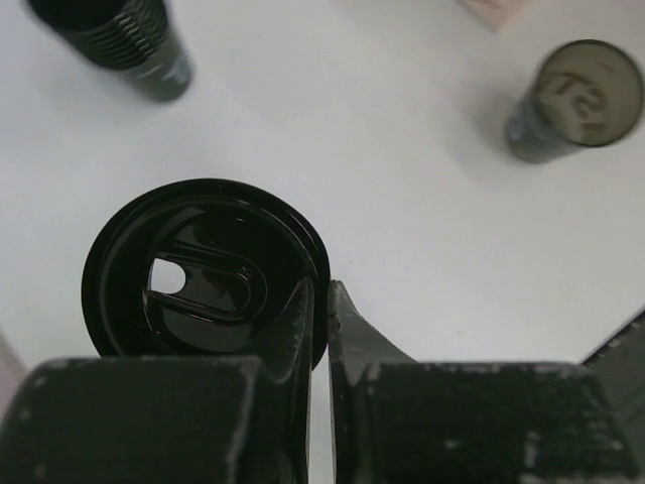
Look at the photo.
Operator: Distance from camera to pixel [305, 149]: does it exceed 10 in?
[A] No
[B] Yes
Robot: B
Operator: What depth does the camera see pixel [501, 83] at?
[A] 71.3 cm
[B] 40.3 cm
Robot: B
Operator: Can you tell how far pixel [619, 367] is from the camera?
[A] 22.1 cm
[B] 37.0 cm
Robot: B
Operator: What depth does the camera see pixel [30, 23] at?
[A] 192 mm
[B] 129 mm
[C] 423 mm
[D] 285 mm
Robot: C
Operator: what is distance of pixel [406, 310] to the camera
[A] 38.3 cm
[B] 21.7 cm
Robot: A
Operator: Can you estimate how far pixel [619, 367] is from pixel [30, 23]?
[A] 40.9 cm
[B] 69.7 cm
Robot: B
